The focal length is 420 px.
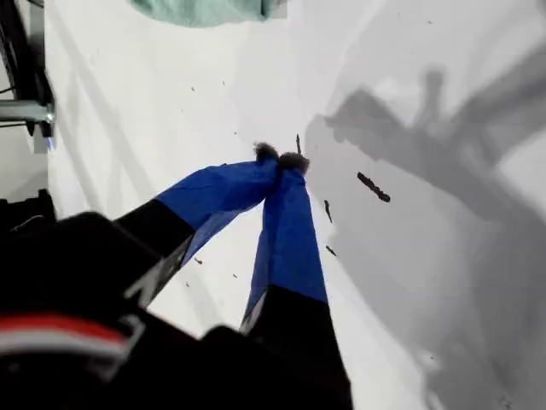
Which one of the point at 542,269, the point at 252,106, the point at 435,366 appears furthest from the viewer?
the point at 252,106

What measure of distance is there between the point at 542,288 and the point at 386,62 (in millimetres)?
97

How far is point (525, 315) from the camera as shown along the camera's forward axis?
14.0cm

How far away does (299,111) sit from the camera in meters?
0.210

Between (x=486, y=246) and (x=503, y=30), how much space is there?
70 mm

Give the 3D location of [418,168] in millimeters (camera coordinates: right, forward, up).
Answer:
(57, 163, 14)

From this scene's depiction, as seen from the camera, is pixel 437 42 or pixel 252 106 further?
pixel 252 106

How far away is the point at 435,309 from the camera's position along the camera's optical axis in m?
0.168

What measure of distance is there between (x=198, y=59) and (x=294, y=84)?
98 mm

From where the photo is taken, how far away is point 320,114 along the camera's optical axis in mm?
199

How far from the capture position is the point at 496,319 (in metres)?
0.149

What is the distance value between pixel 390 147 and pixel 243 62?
0.361 feet

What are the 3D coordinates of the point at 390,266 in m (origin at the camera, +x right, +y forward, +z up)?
(0.052, 0.182, -0.026)

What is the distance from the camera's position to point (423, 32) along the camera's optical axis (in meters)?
0.151

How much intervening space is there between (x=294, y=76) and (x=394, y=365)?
14.5cm

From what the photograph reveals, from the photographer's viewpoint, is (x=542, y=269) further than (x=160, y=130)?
No

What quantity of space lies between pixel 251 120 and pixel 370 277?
0.369ft

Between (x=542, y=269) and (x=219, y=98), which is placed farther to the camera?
(x=219, y=98)

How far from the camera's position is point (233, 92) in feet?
0.827

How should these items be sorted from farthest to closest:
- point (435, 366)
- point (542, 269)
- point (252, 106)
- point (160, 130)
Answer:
point (160, 130)
point (252, 106)
point (435, 366)
point (542, 269)

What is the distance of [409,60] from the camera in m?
0.158

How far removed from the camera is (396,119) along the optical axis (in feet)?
0.546

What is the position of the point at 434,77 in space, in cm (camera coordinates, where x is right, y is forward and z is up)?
(5.9, 15.1, 4.6)
